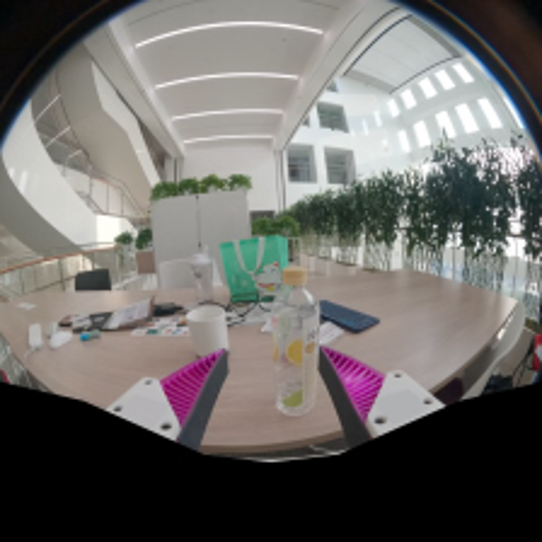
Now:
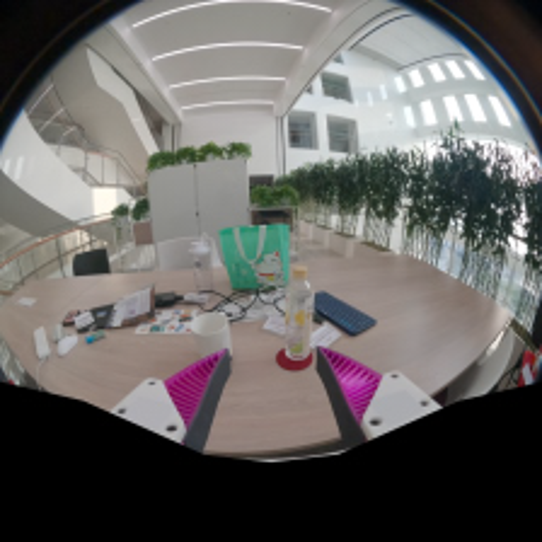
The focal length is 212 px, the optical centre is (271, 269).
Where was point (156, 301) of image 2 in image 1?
[155, 309]
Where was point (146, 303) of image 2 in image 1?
[144, 310]
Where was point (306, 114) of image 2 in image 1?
[304, 148]
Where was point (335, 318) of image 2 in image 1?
[336, 318]
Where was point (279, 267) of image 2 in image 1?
[279, 277]
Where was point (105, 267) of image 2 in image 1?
[106, 285]
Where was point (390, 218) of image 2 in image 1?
[390, 242]
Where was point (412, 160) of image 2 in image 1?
[407, 180]
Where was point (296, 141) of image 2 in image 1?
[295, 175]
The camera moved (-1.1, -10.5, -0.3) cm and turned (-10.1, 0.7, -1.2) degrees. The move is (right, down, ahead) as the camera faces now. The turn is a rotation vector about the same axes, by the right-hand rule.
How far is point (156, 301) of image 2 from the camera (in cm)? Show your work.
Match in image 1: (155, 309)
Lens distortion: too large to triangulate
Depth ≈ 71.7 cm
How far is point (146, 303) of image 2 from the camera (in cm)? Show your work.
Match in image 1: (144, 310)
Lens distortion: too large to triangulate
Depth ≈ 67.6 cm
